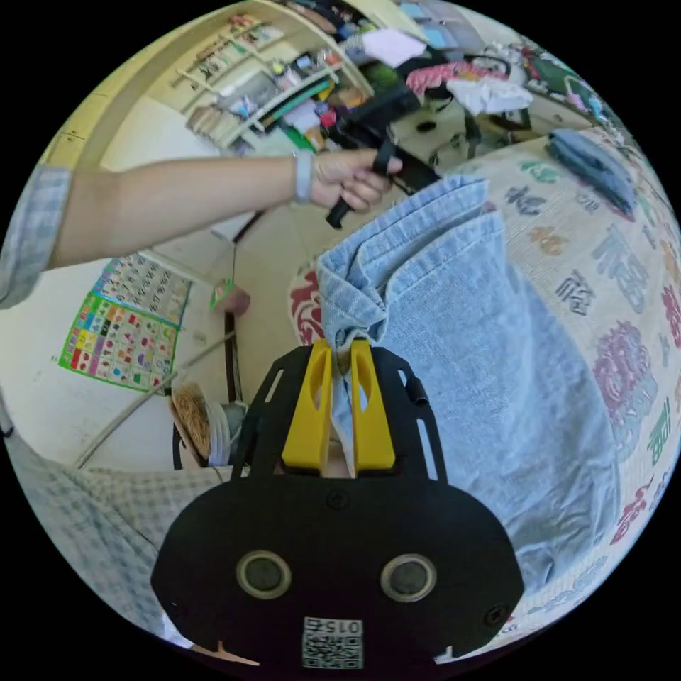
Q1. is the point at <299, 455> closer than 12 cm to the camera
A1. yes

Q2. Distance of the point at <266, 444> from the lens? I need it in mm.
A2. 63

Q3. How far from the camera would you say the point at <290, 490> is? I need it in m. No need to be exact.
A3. 0.05

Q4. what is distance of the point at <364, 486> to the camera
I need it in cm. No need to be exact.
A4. 5

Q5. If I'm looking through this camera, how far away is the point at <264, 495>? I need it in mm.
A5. 44

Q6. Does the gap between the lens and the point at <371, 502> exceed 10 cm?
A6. no

